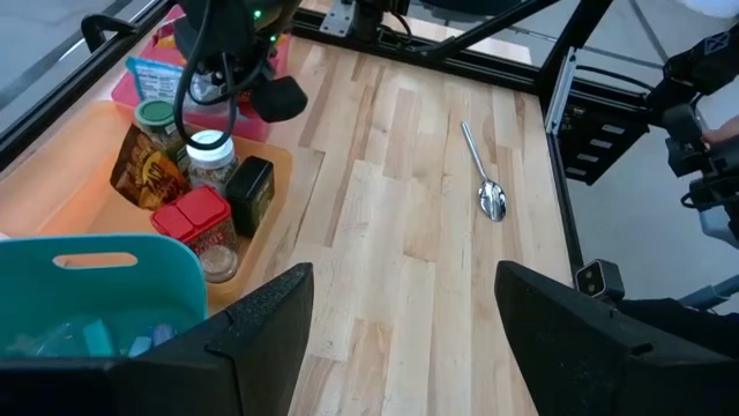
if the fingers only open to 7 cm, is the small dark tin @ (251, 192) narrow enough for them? yes
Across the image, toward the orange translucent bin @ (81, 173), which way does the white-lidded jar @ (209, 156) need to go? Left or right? left
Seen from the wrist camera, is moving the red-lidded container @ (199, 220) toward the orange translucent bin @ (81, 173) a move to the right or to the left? left
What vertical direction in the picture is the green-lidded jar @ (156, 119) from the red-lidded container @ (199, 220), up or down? up
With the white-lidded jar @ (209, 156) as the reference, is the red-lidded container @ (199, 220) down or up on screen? down
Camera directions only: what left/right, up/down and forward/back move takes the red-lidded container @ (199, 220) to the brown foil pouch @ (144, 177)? 6.3 cm to the left, 4.3 cm up, 1.7 cm forward
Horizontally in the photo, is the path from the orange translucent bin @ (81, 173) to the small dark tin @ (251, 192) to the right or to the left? right
